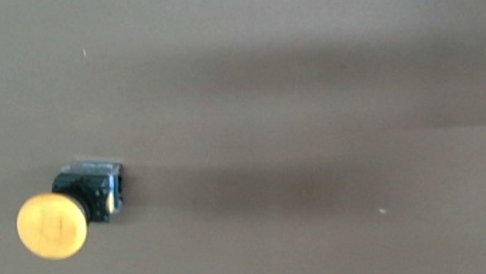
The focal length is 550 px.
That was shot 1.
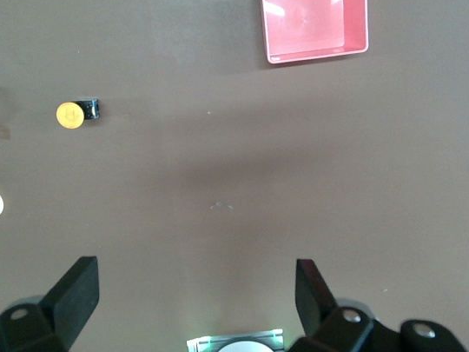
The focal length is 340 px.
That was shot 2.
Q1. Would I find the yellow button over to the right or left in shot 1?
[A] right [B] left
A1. [B]

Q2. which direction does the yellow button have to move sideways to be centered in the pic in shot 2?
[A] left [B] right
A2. [B]

